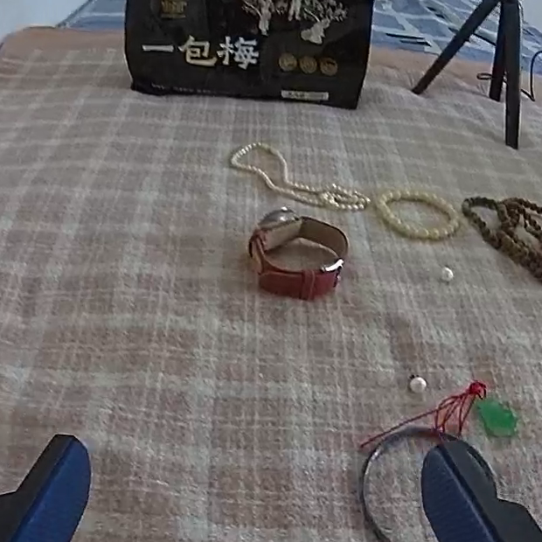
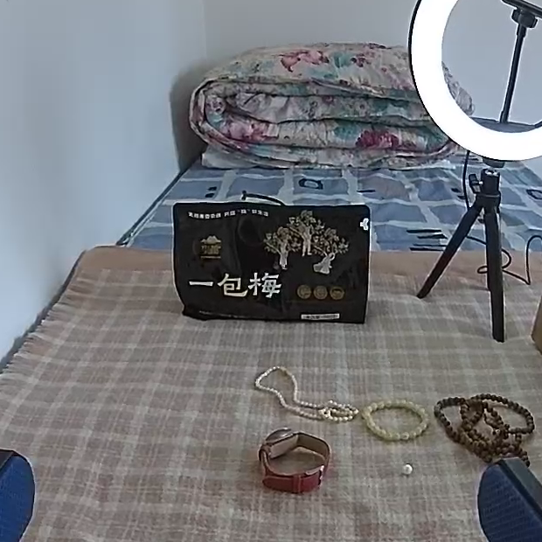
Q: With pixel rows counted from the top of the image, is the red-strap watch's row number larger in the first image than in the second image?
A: no
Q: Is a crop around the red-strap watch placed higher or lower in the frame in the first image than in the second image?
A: higher
